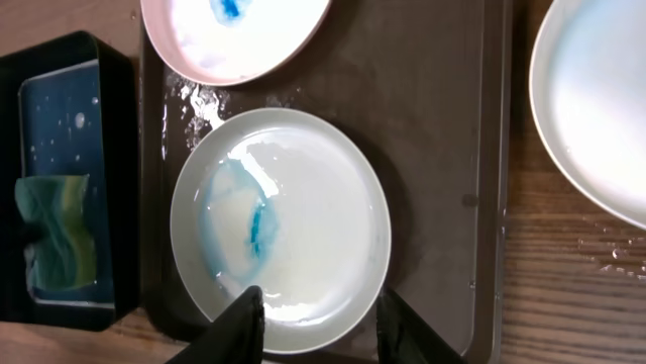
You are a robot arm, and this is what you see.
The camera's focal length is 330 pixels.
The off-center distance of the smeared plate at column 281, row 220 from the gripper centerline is 0.032 m to the left.
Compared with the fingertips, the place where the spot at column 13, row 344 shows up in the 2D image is lower.
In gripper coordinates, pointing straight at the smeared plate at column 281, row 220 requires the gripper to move down.
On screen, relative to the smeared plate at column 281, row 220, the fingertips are lower.
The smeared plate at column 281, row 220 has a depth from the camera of 0.265 m.
